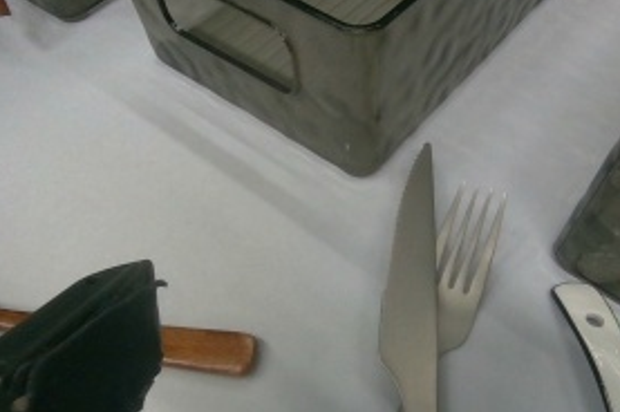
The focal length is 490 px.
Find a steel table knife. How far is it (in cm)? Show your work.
Position in the image: (408, 303)
Endpoints: (379, 333), (435, 332)
Apparent size = √((435 - 379)² + (333 - 332)²) = 56 px
Physical size ≈ 2.0 cm
Distance = focal length × physical size / apparent size = 490 × 2.0 / 56 = 17.5 cm
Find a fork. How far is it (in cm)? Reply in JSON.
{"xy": [464, 247], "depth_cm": 19.8}
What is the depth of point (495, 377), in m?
0.172
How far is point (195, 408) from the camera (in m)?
0.171
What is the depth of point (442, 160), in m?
0.223
